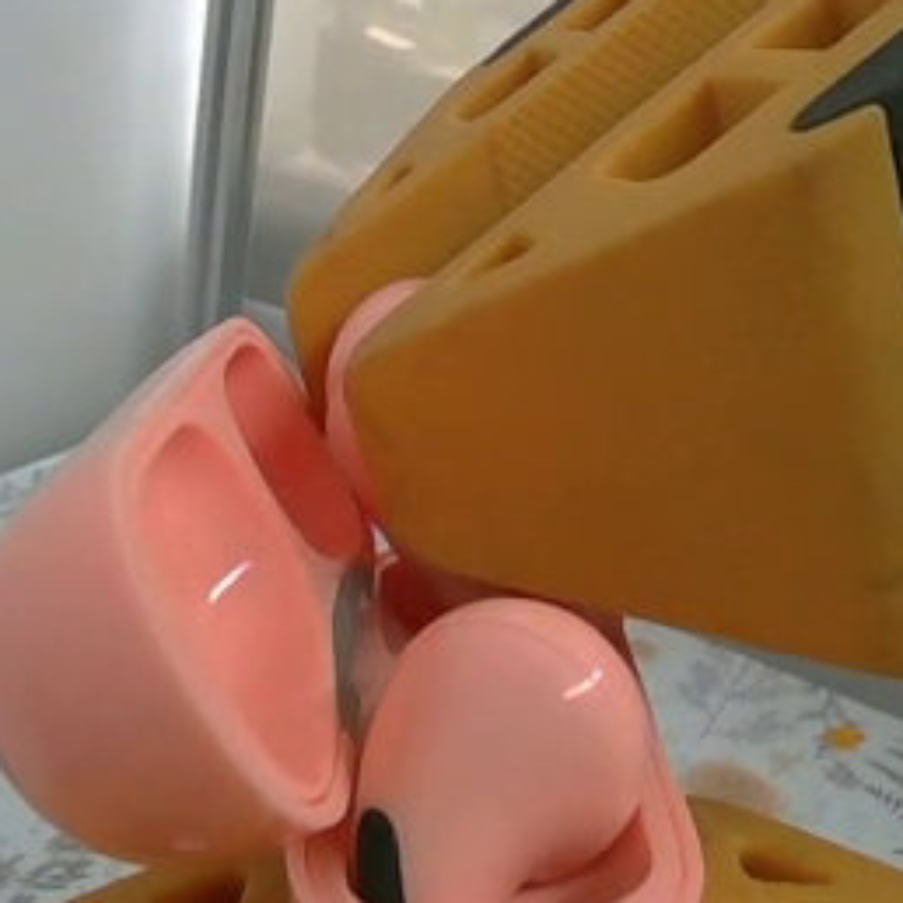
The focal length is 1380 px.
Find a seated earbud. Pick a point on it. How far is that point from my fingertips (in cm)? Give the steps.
Where the fingertips would meet: pixel (485, 888), depth ≈ 9.3 cm
Seated earbud: pixel (509, 750), depth ≈ 6.7 cm
Ahead = object depth - fingertip depth = 6.7 - 9.3 = -2.6 cm
Right of the fingertips ≈ 0.1 cm
Down from the fingertips ≈ -1.7 cm
Total distance = √(ahead² + right² + down²) = √((-2.6)² + 0.1² + (-1.7)²) = 3.1 cm
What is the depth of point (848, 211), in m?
0.074
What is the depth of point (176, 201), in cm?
92.1
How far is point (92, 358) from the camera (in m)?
0.895
